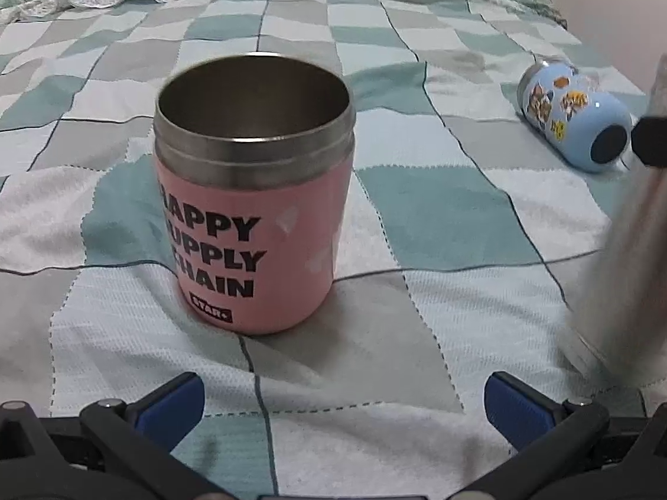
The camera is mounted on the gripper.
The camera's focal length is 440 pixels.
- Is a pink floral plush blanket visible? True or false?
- false
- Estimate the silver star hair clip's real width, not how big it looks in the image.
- I can't find the silver star hair clip in this picture.
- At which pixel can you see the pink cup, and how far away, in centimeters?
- (253, 205), 14.6cm
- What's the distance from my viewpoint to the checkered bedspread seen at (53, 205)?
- 24.3cm
